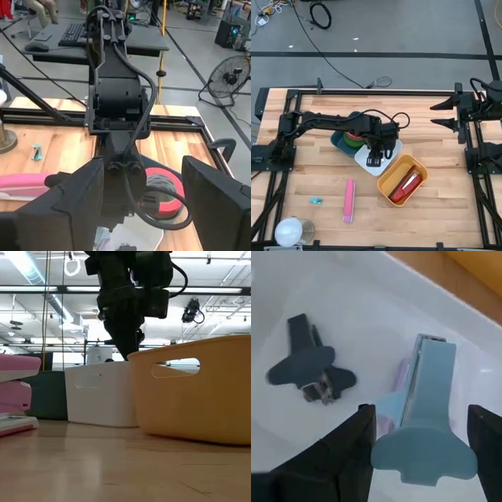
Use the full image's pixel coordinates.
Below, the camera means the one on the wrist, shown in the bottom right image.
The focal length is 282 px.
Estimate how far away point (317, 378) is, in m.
0.14
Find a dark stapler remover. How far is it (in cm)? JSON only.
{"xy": [310, 370], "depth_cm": 14.2}
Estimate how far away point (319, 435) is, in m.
0.19
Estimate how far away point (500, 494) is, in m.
0.08
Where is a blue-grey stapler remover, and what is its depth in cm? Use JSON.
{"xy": [424, 399], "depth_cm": 9.9}
